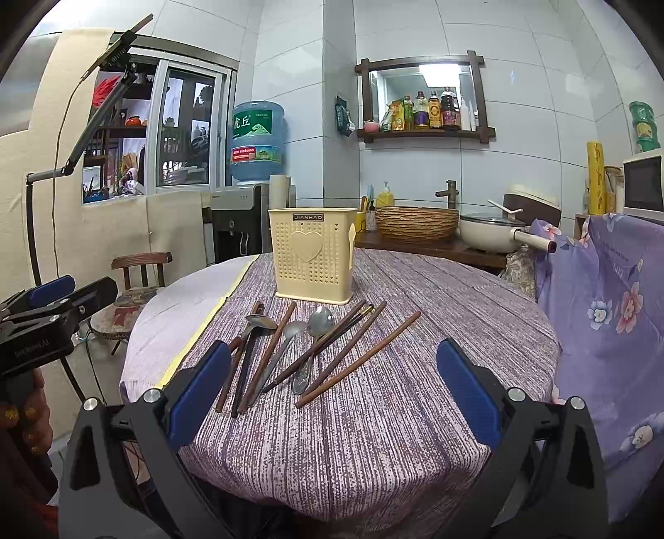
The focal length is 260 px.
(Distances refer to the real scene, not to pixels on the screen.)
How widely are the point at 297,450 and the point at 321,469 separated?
0.96 inches

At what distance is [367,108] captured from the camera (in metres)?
1.288

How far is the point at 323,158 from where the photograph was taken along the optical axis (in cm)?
110.1

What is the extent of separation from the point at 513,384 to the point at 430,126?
1288 millimetres

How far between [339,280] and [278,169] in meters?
0.906

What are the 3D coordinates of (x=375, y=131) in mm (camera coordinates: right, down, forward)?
(237, -751, 1245)

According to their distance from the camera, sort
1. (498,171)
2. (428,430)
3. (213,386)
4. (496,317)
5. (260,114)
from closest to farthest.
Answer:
(213,386) < (428,430) < (496,317) < (260,114) < (498,171)

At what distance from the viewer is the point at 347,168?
1.313 metres

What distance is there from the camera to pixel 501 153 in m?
1.013

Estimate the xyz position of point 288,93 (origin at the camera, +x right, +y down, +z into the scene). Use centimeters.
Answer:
(-22.7, -91.4, 109.3)

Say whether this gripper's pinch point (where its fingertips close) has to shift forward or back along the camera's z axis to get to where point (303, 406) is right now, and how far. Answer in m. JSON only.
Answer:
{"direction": "forward", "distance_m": 0.070}

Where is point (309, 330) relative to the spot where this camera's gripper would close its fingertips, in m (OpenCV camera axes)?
(-0.031, 0.045, 0.199)

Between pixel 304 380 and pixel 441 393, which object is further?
pixel 304 380

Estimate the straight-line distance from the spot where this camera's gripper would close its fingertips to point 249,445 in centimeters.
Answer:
11.8

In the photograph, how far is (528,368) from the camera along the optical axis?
0.696 ft

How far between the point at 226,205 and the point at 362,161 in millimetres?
822

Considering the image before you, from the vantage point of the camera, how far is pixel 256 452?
0.145 metres

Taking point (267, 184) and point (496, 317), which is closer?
point (496, 317)

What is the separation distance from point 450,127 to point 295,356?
1.264m

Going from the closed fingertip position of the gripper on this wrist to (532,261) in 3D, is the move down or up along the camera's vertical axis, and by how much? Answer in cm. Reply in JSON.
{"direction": "up", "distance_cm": 6.1}

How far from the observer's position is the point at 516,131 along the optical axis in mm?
933

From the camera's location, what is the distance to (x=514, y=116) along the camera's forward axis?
909mm

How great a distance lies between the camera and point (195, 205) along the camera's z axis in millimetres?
1076

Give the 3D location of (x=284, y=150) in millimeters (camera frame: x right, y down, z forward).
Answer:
(-244, -597, 1186)

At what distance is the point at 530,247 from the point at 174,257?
1.443m

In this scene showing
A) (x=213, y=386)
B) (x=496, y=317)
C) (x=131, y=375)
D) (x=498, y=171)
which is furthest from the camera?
(x=498, y=171)

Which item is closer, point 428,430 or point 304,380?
point 428,430
